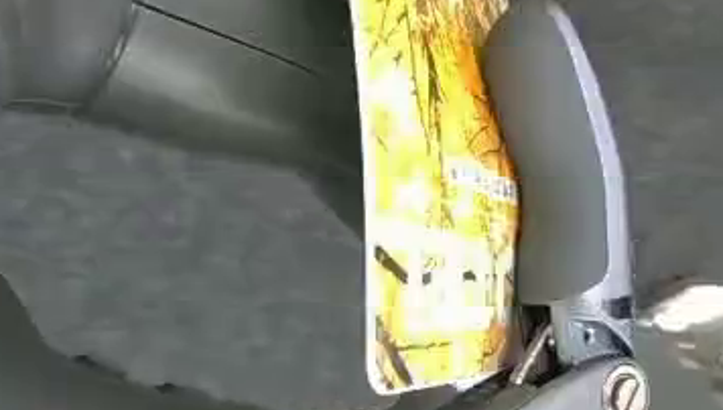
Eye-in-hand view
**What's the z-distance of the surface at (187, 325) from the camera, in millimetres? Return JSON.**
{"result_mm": 1140}

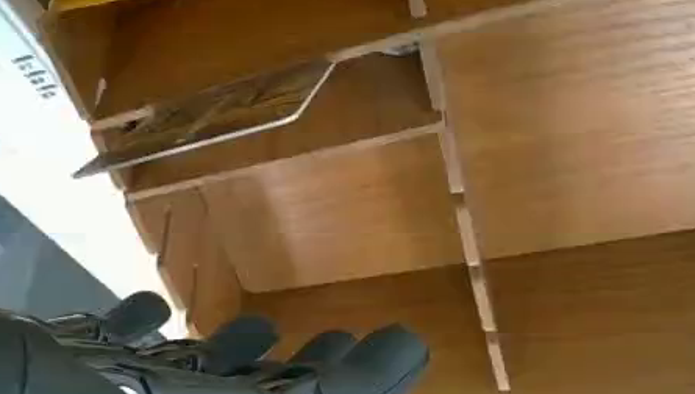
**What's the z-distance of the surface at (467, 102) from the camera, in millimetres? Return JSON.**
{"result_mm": 235}

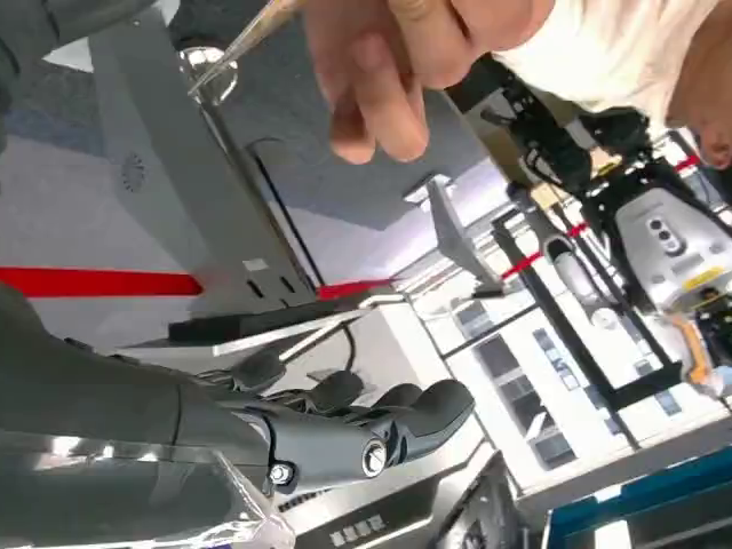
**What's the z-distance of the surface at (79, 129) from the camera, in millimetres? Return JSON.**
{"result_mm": 1502}

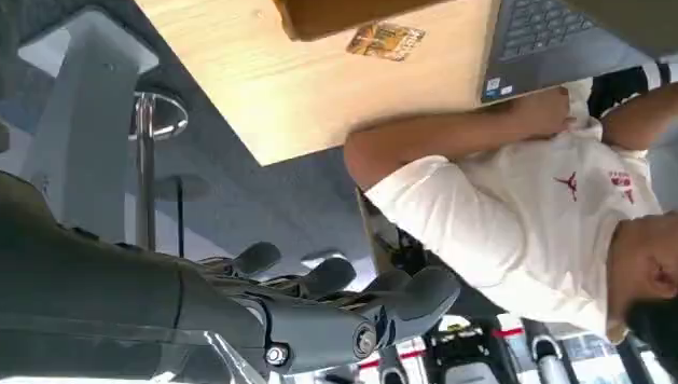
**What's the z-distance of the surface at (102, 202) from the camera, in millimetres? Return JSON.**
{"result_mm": 1171}

